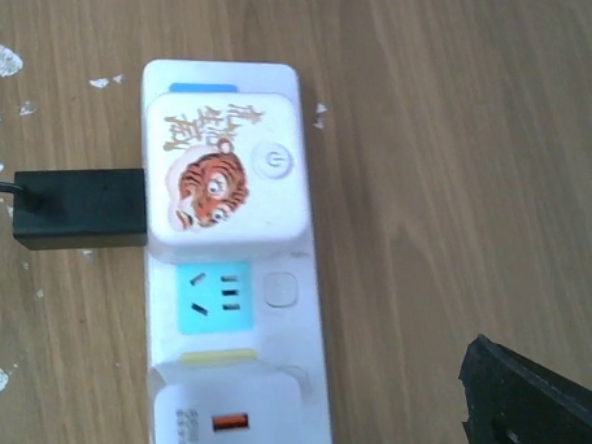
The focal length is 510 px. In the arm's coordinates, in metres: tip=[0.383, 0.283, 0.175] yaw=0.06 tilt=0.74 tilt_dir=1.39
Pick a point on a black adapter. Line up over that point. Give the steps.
Black adapter: at (91, 208)
Spot straight below the gripper: (161, 352)
Offset right in the image: about -0.031 m
Offset up in the image: about 0.053 m
Image right, in the arm's axes = (cos(yaw), sin(yaw)) = (cos(0.06), sin(0.06)) = (0.998, 0.060)
Image up, in the arm's axes = (-sin(yaw), cos(yaw)) = (-0.060, 0.998)
Move = offset right * image right + offset up * image up = -0.031 * (0.998, 0.060) + 0.053 * (-0.060, 0.998) = (-0.034, 0.051) m
New position = tip + move = (0.383, 0.283) + (-0.034, 0.051) = (0.349, 0.334) m
Distance to move = sqrt((-0.034)^2 + 0.051^2) = 0.061 m
Already lined up (within 0.02 m)? 0.061 >= 0.02, so no
